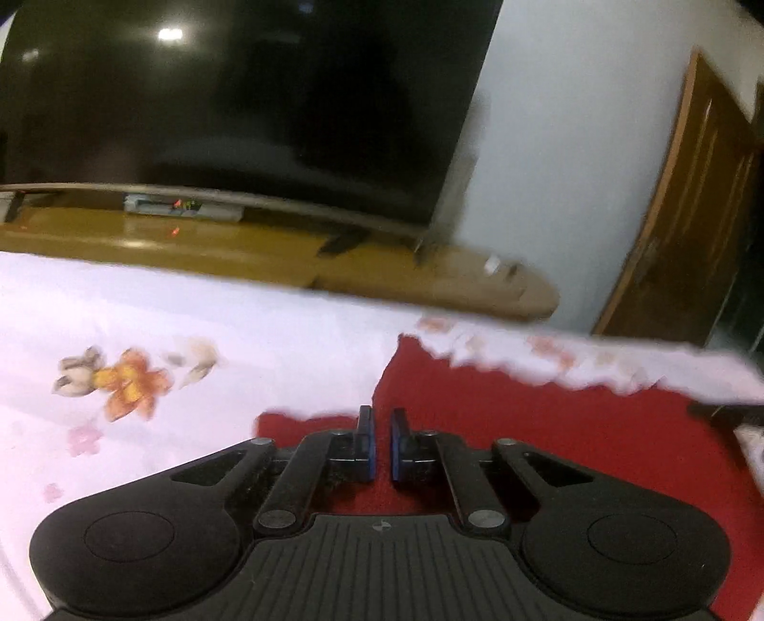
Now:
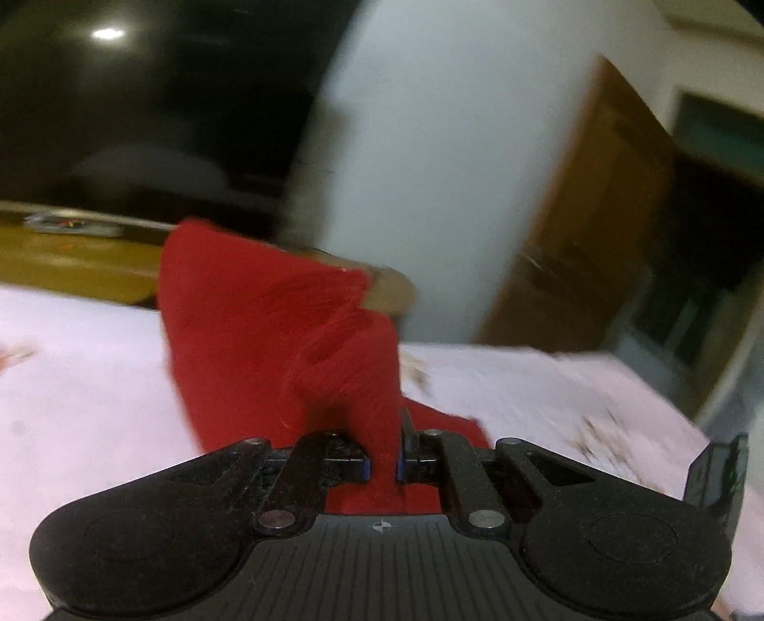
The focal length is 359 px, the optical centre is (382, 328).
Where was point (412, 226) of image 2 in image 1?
[539, 219]
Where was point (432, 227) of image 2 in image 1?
[556, 221]
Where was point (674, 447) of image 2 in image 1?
out of view
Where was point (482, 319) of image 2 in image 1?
[599, 317]
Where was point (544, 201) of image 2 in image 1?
[656, 195]
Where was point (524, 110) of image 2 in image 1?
[630, 102]
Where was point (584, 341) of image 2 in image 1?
[685, 339]
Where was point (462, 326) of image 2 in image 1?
[579, 324]
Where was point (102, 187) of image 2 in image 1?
[219, 164]
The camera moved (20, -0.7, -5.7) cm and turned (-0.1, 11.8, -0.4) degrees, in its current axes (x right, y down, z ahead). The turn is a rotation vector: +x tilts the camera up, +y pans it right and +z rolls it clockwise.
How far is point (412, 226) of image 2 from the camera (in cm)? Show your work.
Same point in image 1: (539, 219)
Lens distortion: too large to triangulate
Depth by eye: about 128.6 cm
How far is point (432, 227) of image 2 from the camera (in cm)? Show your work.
Same point in image 1: (556, 221)
Lens distortion: too large to triangulate
Depth by eye: about 132.1 cm
